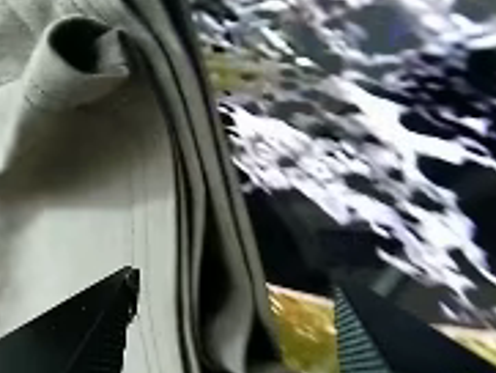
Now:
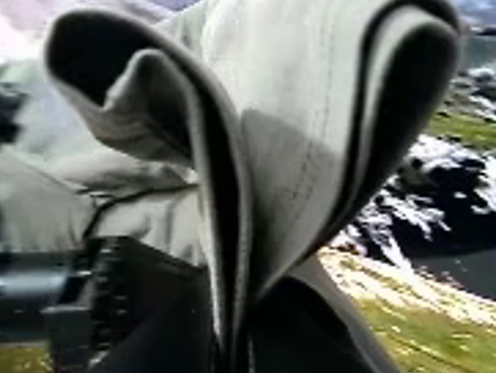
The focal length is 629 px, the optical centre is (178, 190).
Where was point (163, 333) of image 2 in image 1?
on the gripper
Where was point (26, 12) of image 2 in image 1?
out of view
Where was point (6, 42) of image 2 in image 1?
out of view
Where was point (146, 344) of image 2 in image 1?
on the gripper
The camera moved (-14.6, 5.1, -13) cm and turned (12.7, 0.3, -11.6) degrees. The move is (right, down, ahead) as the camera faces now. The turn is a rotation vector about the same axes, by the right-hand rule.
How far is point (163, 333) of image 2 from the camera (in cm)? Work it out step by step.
Match in image 1: it moves with the camera, so can't triangulate
Depth ≈ 12.2 cm
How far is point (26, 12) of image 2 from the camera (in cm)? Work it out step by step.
Match in image 1: out of view, so can't triangulate
Depth ≈ 58.2 cm
